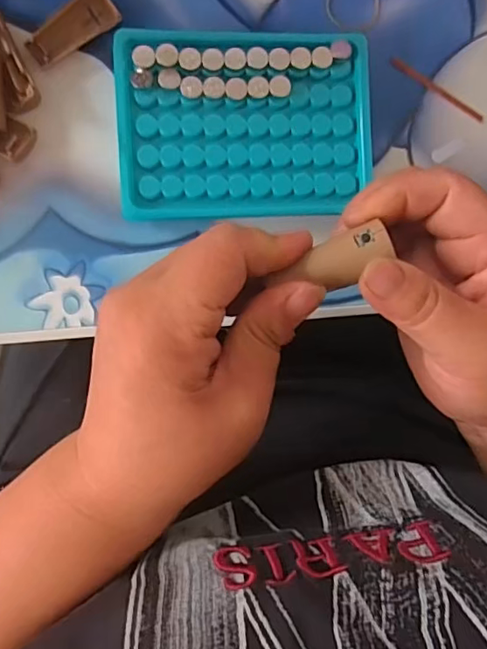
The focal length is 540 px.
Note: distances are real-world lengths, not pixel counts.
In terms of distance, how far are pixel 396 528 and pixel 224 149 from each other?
0.195m

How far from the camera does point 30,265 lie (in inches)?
11.07

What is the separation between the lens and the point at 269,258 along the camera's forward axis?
0.197 metres

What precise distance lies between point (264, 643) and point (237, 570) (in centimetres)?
2.8

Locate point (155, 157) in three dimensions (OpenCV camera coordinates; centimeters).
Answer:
(-4.5, -8.6, 27.2)

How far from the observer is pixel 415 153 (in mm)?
311

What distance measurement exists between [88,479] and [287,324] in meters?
0.094

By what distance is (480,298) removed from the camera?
0.694 feet

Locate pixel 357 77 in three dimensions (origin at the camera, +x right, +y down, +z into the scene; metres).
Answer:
(0.061, -0.134, 0.286)

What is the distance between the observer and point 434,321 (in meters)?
0.201

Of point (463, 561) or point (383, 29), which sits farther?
point (383, 29)

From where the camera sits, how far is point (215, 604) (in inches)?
7.50

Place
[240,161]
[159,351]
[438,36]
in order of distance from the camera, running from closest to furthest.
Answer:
[159,351], [240,161], [438,36]

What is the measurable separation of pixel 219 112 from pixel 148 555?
21.0cm

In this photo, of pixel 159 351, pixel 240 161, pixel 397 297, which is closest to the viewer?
pixel 159 351

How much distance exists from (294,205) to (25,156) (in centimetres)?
14.1

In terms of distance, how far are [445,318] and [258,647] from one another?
128 millimetres

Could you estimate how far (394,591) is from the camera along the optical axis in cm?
19.2

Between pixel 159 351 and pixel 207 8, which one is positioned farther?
pixel 207 8

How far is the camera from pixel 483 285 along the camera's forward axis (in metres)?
0.209

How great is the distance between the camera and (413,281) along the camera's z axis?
0.653 ft

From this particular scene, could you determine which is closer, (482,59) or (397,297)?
(397,297)

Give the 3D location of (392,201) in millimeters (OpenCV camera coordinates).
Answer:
(56, -47, 204)
